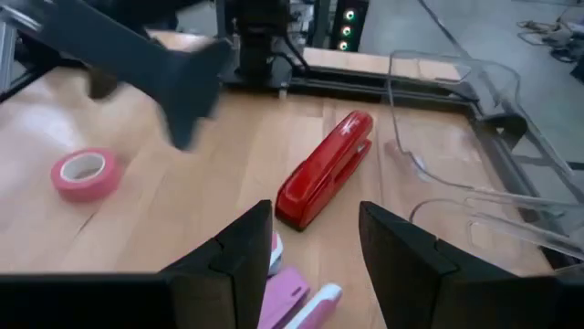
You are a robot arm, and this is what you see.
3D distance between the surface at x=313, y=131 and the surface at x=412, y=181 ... 6.0 inches
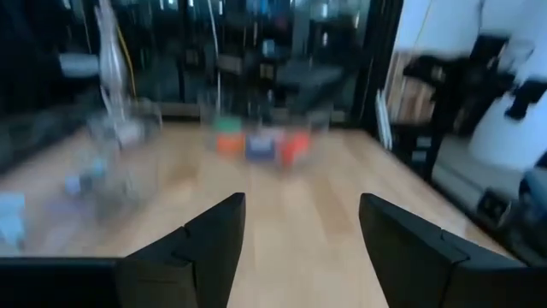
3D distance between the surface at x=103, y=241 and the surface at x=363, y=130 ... 26.9 inches
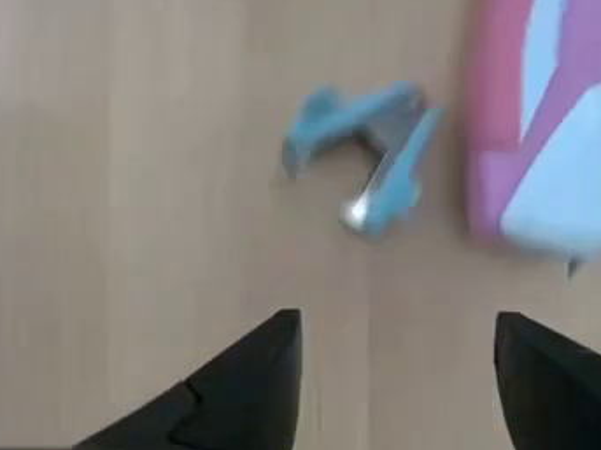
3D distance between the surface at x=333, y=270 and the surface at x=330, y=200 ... 1.0 inches
